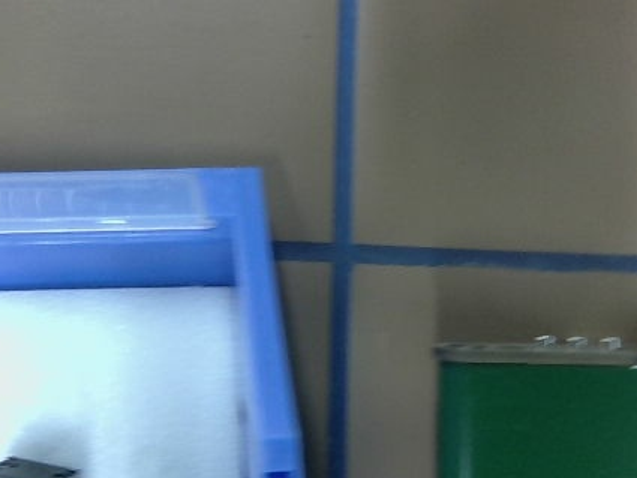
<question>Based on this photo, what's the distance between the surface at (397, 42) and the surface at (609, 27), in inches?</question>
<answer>4.2</answer>
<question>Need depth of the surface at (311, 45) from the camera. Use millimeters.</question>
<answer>344</answer>
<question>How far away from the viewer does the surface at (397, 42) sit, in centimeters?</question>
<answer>35.0</answer>
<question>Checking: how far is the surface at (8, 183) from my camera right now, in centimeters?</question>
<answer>26.4</answer>
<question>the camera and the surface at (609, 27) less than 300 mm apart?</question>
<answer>No.</answer>
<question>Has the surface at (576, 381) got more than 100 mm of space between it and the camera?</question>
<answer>Yes.</answer>
